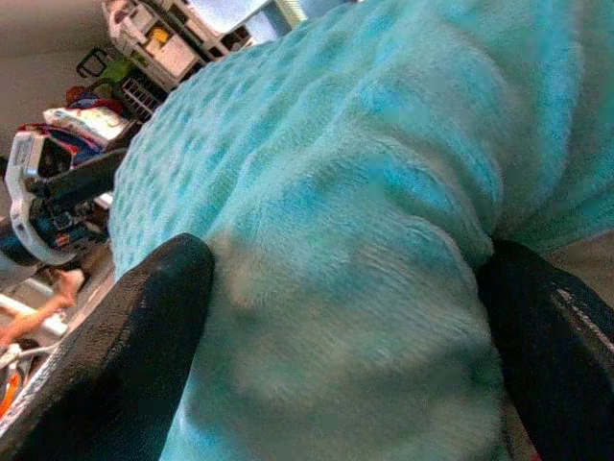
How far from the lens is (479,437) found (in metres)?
0.07

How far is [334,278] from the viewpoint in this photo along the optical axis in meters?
0.07

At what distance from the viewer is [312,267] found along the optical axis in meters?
0.08

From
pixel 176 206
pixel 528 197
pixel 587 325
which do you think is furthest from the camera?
pixel 176 206

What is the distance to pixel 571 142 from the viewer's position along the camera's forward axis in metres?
0.09

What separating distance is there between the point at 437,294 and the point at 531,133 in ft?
0.14

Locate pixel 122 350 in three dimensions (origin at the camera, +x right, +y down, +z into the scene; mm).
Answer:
(-29, 19, 61)

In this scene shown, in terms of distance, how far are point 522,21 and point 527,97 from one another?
18 millimetres

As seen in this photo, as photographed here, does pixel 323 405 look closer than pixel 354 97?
Yes

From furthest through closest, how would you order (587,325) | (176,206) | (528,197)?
(176,206), (528,197), (587,325)

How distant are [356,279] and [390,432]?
0.03m

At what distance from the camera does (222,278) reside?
9.4 centimetres

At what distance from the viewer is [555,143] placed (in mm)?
82

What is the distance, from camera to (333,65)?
125mm

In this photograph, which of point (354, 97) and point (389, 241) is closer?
point (389, 241)

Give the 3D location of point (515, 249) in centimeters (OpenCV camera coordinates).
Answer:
(4.5, 0.5, 8.4)

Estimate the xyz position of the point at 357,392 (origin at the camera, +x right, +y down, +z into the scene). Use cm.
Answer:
(0.9, 2.9, 6.9)

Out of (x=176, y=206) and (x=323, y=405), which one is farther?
(x=176, y=206)

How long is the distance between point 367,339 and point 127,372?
40 mm

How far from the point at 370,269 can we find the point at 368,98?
39 mm

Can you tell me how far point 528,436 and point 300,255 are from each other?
5.7 cm

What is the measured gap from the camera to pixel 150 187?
0.20 metres

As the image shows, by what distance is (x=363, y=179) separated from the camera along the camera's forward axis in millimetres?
77
